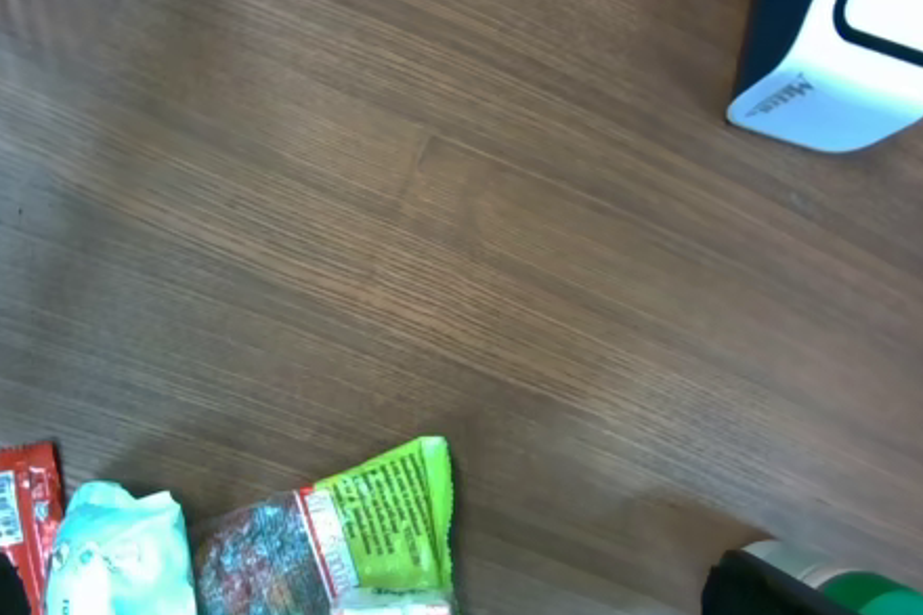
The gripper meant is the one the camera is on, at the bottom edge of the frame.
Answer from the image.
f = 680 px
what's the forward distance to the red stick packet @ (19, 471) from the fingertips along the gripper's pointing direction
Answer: Approx. 18 cm.
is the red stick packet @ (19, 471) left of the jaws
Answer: Yes.
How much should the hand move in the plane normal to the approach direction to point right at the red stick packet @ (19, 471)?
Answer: Left by 16 cm and down by 11 cm.
